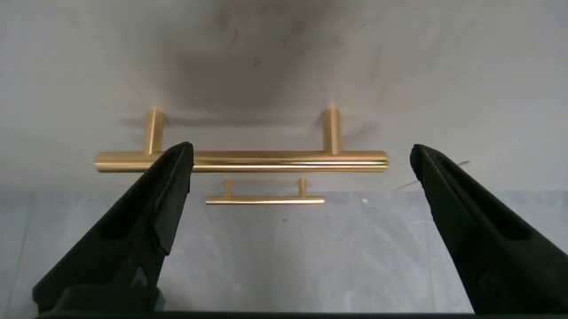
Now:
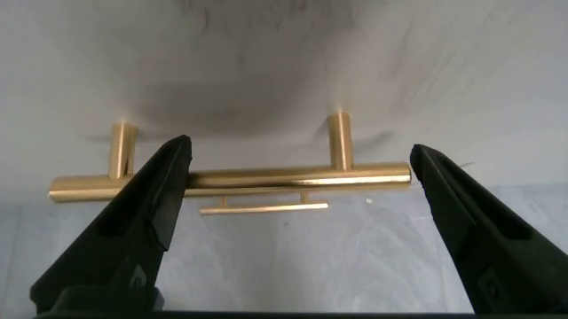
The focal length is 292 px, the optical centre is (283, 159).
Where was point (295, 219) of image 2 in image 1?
[294, 215]
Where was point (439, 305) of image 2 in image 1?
[427, 303]
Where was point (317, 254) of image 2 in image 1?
[313, 250]
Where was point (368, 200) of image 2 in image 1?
[364, 200]
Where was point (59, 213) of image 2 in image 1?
[70, 200]
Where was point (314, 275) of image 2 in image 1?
[309, 269]
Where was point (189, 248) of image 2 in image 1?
[192, 239]
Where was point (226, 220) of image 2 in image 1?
[228, 213]
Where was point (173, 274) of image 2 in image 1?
[175, 263]
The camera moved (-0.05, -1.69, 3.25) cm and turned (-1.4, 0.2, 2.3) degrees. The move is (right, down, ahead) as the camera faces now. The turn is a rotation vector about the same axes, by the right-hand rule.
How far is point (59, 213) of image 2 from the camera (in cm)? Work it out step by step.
Match in image 1: (70, 200)
Lens distortion: small
Without the rotation = (70, 200) rotated by (1.4, -0.2, -2.3) degrees = (71, 201)
Parallax in x = 71 − 59 = 12 px
Pixels from centre = 71 − 283 = -212 px
Depth = (focal length × move right − pixels from centre × move ahead) ÷ parallax = (292 × (-0.05) − (-212) × 3.25) ÷ 12 = (-14.6 − (-689)) ÷ 12 = 674.4 ÷ 12 = 56.2 cm
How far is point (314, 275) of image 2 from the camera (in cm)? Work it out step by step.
Match in image 1: (309, 269)
Lens distortion: small
Without the rotation = (309, 269) rotated by (1.4, -0.2, -2.3) degrees = (312, 260)
Parallax in y = 260 − 275 = -15 px
Pixels from centre = 260 − 159 = 101 px
Depth = (focal length × move down − pixels from centre × move ahead) ÷ parallax = (292 × (-1.69) − 101 × 3.25) ÷ (-15) = (-493.48 − 328.25) ÷ (-15) = -821.73 ÷ (-15) = 54.8 cm
